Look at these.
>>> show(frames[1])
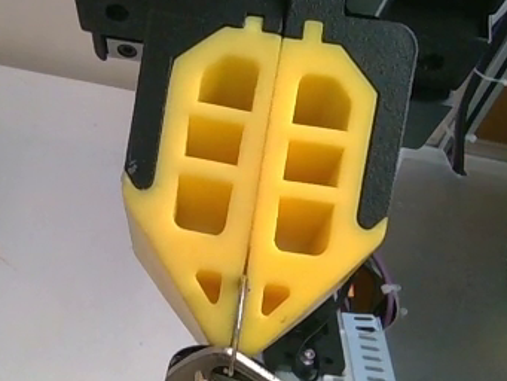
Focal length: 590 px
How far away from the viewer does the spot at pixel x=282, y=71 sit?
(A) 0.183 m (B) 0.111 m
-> B
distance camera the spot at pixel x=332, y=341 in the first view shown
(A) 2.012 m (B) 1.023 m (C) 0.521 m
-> C
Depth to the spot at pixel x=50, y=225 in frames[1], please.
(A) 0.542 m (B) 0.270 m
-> A
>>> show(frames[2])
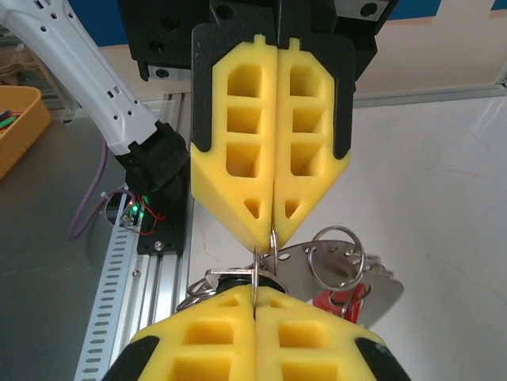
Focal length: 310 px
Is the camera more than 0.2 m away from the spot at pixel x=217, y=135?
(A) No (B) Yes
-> A
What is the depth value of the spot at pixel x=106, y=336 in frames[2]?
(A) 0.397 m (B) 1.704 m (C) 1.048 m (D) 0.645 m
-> A
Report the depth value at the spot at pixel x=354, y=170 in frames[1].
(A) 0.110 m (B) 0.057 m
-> A
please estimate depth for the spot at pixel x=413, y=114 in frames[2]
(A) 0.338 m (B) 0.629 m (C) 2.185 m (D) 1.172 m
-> B
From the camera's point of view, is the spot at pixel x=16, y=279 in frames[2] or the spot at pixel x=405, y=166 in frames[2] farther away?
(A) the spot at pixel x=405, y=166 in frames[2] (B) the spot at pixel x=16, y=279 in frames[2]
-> A
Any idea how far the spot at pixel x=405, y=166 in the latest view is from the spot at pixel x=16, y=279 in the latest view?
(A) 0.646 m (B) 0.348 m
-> A
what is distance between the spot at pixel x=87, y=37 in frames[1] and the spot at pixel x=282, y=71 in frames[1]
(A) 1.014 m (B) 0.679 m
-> B
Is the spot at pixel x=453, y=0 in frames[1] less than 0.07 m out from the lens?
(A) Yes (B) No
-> B
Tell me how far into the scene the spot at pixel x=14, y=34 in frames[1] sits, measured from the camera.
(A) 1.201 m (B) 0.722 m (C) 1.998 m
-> B
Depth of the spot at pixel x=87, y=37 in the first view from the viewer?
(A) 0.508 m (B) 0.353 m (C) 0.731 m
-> C
